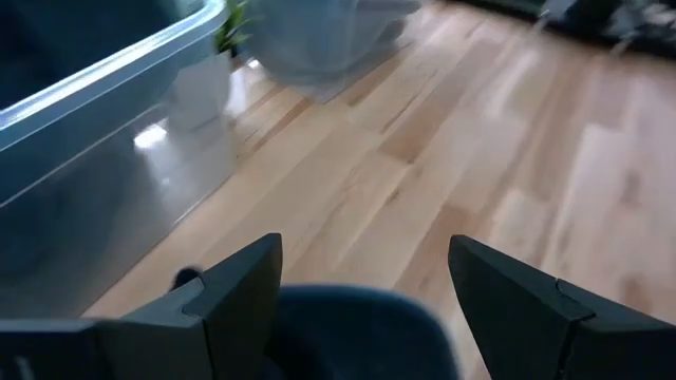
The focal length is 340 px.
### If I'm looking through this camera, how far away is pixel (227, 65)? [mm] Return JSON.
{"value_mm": 342}

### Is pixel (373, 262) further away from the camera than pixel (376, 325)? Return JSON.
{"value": true}

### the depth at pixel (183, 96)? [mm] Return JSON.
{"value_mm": 222}

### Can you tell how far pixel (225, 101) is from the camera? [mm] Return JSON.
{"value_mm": 270}

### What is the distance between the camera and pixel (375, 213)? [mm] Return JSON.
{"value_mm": 293}

